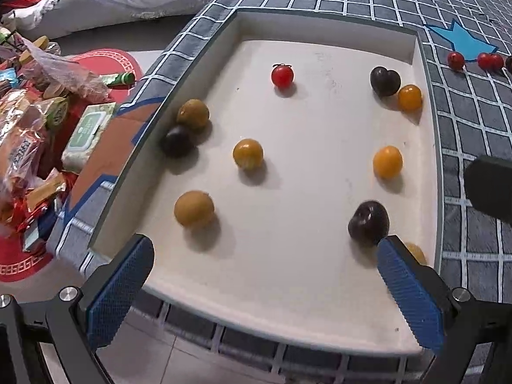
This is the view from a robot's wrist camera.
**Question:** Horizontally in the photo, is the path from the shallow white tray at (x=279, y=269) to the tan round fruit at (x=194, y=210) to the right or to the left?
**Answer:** left

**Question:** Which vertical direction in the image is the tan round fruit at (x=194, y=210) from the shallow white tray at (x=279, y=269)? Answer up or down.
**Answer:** up

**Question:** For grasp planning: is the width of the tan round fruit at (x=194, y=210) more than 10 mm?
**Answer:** yes

